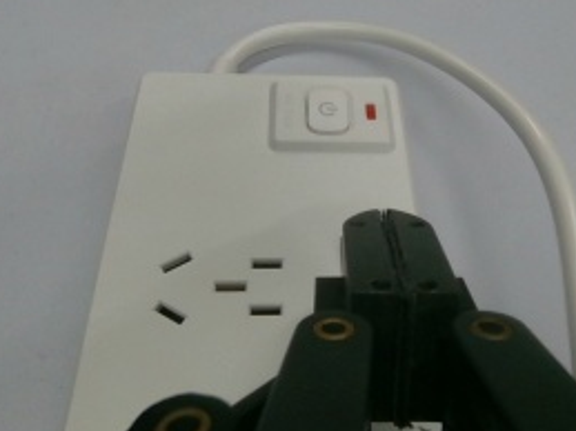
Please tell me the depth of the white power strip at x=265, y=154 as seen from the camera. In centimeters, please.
14 centimeters.
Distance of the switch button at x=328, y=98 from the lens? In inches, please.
6 inches.
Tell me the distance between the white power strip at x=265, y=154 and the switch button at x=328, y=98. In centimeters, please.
3 centimeters.
